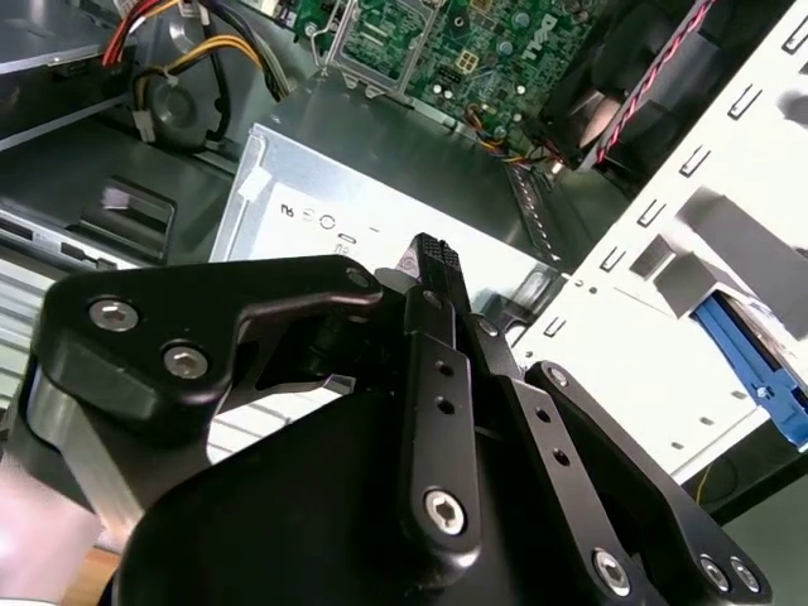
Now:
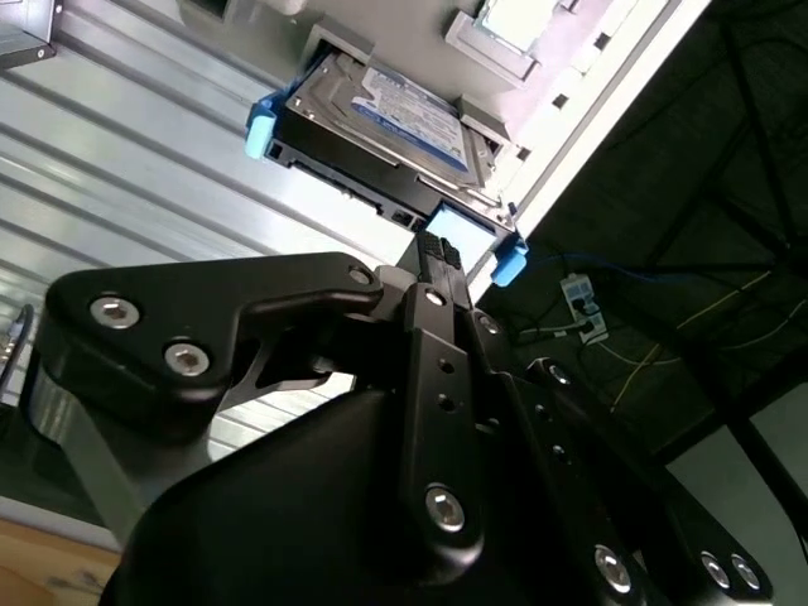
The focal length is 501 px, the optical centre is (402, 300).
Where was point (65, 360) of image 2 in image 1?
on the gripper
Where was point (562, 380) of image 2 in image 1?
on the gripper
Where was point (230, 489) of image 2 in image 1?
on the gripper
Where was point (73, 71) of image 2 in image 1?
hidden
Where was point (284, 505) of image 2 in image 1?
on the gripper
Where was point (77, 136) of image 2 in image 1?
hidden
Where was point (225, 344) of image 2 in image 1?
on the gripper
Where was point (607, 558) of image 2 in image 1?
on the gripper
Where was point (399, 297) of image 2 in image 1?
moved
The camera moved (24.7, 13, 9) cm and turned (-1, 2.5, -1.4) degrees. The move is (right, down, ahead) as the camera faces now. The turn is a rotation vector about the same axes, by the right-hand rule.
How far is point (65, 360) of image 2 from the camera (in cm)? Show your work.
In image 1: it moves with the camera, so can't triangulate
Depth by eye ≈ 6.8 cm
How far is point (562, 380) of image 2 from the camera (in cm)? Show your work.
In image 1: it moves with the camera, so can't triangulate
Depth by eye ≈ 11.9 cm
